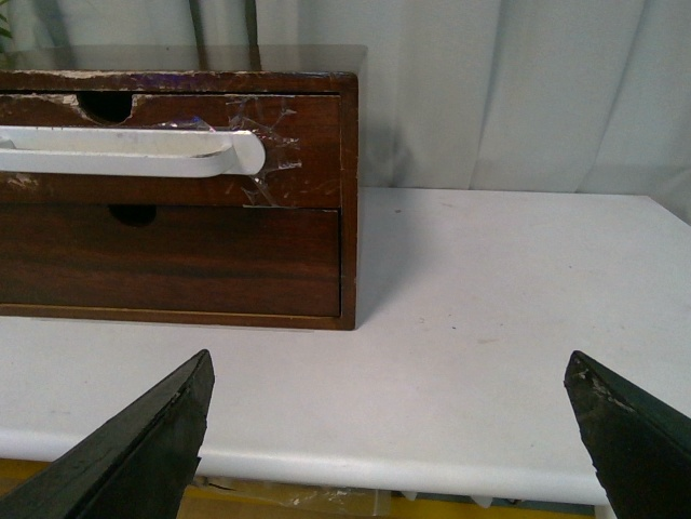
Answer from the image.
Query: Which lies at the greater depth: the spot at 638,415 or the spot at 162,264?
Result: spot at 162,264
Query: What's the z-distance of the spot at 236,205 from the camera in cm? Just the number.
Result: 32.7
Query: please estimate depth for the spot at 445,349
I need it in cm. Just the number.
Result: 36.7
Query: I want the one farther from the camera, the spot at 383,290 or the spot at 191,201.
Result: spot at 383,290
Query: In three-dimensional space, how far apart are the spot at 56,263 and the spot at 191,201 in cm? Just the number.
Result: 14.8
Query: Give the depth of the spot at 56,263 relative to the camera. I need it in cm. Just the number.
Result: 37.0
